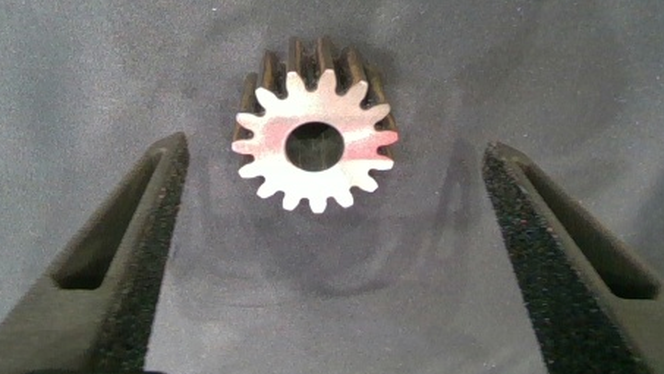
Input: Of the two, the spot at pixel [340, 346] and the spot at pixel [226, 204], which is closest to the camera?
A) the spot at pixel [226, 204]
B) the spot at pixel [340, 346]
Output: A) the spot at pixel [226, 204]
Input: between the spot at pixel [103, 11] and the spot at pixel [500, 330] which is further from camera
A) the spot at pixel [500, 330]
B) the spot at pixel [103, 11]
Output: A) the spot at pixel [500, 330]
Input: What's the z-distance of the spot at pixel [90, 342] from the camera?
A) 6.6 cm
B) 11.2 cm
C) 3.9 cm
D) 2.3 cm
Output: A) 6.6 cm
